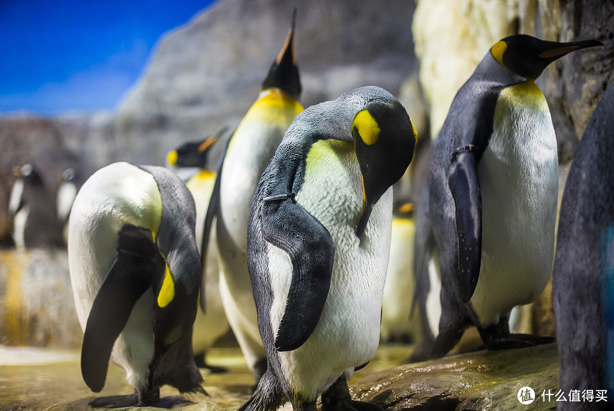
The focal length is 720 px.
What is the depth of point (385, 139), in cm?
123.6
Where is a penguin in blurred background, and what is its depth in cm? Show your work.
Location: (243, 191)
Edge pixels: (254, 378), (294, 9)
Apparent span = sqrt((294 - 254)^2 + (378 - 9)^2) = 371 px
Physical span ≈ 88.0 cm
Depth = focal length * physical span / apparent span = 720 * 88.0 / 371 = 170.8 cm
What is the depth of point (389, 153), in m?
1.239
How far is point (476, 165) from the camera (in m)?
1.545
